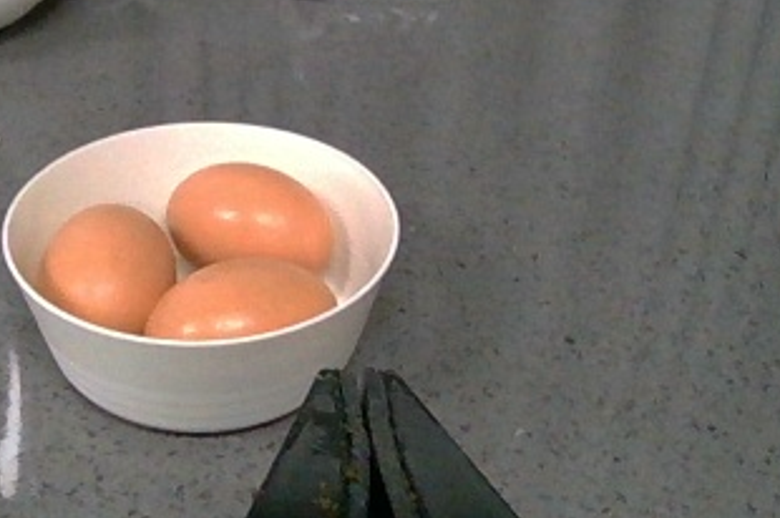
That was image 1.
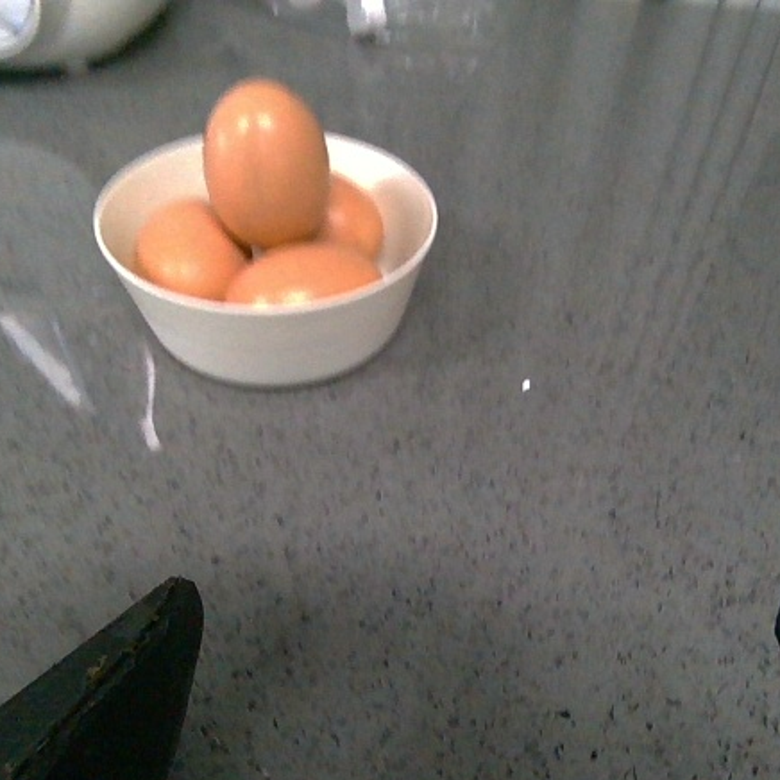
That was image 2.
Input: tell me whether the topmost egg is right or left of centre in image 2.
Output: left
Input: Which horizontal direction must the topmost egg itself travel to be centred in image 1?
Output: right
